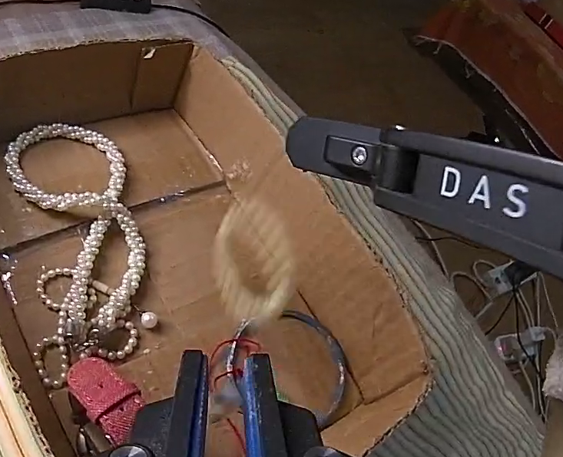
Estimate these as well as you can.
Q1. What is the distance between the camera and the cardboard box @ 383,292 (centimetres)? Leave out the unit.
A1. 24.1

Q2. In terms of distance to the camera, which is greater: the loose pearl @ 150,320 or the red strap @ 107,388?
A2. loose pearl

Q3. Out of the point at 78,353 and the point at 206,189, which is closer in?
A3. point at 78,353

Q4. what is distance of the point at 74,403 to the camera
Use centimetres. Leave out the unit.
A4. 17.0

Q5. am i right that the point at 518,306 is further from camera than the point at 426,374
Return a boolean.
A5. True

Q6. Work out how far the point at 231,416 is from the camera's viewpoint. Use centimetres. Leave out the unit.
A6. 22.1

